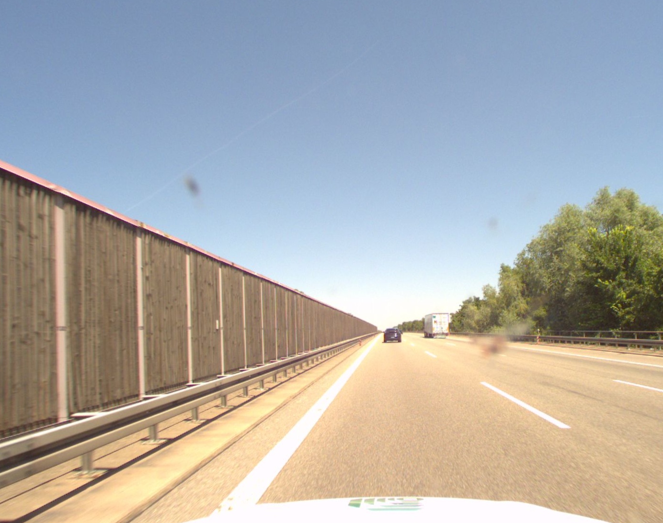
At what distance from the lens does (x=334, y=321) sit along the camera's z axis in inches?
1519

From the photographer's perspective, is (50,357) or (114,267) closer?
(50,357)

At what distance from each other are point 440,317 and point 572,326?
29.8 meters

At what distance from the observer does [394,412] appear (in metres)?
8.15

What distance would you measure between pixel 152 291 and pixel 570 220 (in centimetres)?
4284

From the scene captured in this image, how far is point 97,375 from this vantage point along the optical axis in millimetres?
7021

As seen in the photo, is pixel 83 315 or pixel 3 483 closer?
pixel 3 483

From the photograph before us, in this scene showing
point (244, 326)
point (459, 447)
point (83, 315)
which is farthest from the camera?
point (244, 326)

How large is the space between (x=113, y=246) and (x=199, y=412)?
2906 millimetres

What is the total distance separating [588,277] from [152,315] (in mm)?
34756

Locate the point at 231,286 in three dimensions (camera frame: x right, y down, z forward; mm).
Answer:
(-2666, 759, 13244)

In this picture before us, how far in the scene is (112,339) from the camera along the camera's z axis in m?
7.50

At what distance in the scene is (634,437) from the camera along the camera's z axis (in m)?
5.69

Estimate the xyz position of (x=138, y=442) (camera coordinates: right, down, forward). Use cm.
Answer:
(-248, 236, 612)

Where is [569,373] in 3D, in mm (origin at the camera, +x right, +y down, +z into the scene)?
(8009, 3682, 14463)

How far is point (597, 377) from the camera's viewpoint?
44.5 feet

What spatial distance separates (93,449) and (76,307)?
3.01 m

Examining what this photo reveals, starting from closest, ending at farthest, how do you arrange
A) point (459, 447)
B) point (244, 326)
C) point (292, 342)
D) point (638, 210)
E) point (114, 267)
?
1. point (459, 447)
2. point (114, 267)
3. point (244, 326)
4. point (292, 342)
5. point (638, 210)

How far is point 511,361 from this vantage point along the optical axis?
2045cm

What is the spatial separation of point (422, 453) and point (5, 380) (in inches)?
188

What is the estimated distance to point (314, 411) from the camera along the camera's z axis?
28.0 feet

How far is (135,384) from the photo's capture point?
7987 millimetres

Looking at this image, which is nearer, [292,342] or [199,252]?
[199,252]
